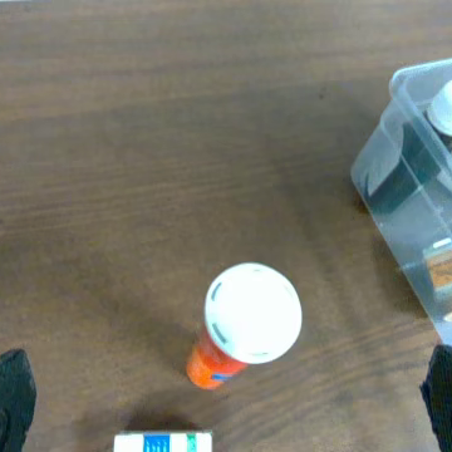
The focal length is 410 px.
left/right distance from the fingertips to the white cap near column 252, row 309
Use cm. Right 0.8 centimeters.
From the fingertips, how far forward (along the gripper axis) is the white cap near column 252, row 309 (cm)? 4.4 centimeters.
